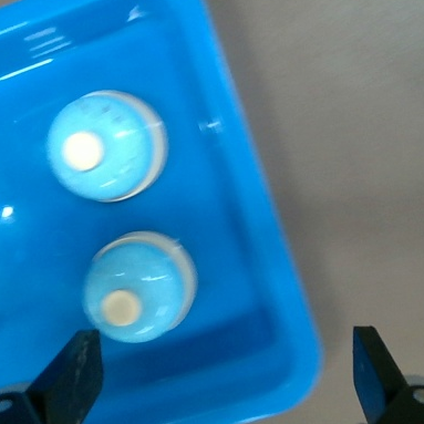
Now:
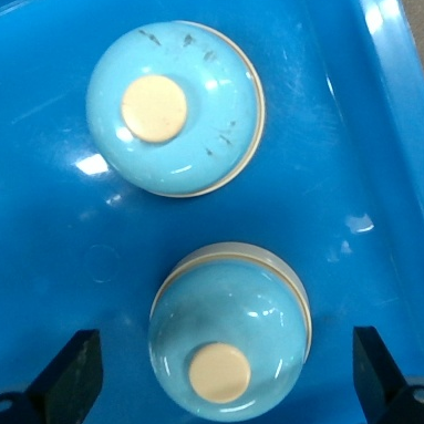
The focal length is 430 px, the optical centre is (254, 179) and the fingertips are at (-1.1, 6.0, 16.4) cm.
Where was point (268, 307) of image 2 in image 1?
[155, 269]
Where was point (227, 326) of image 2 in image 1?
[128, 280]
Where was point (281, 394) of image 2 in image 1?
[168, 325]
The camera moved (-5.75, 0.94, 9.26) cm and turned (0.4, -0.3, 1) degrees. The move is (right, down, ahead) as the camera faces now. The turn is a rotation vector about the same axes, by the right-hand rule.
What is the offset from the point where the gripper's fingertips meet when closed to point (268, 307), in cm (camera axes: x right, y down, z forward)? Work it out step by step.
Same point in image 1: (155, 269)
Lens distortion: small
Without the rotation = (155, 269) rotated by (-0.4, 0.3, -1) degrees = (159, 274)
Shift in x = 159 - 268 = -109 px
Pixels from centre = 159 - 254 = -95 px
Depth = (focal length * move right - pixels from centre * move ahead) / shift = (430 * (-5.75) - (-95) * 9.26) / (-109) = (-2472.5 - (-879.7)) / (-109) = -1592.8 / (-109) = 14.6 cm
Right of the camera = (x - centre x) * depth / focal length = (268 - 254) * 14.6 / 430 = 0.5 cm
Down from the camera = (y - centre y) * depth / focal length = (307 - 179) * 14.6 / 430 = 4.3 cm
Offset = (right, down, depth) - fingertips = (0.5, 4.3, 14.6) - (-1.1, 6.0, 16.4) = (1.6, -1.7, -1.8) cm
If I closed now, would that point be between the fingertips? no
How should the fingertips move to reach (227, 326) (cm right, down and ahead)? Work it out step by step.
Same point in image 1: (128, 280)
Lens distortion: small
Without the rotation = (128, 280) rotated by (-0.4, 0.3, -1) degrees = (132, 285)
Shift in x = 132 - 227 = -95 px
Pixels from centre = 132 - 254 = -122 px
Depth = (focal length * move right - pixels from centre * move ahead) / shift = (430 * (-5.75) - (-122) * 9.26) / (-95) = (-2472.5 - (-1129.72)) / (-95) = -1342.78 / (-95) = 14.1 cm
Right of the camera = (x - centre x) * depth / focal length = (227 - 254) * 14.1 / 430 = -0.9 cm
Down from the camera = (y - centre y) * depth / focal length = (326 - 179) * 14.1 / 430 = 4.8 cm
Offset = (right, down, depth) - fingertips = (-0.9, 4.8, 14.1) - (-1.1, 6.0, 16.4) = (0.2, -1.2, -2.3) cm
If I closed now, would that point be between the fingertips? maybe
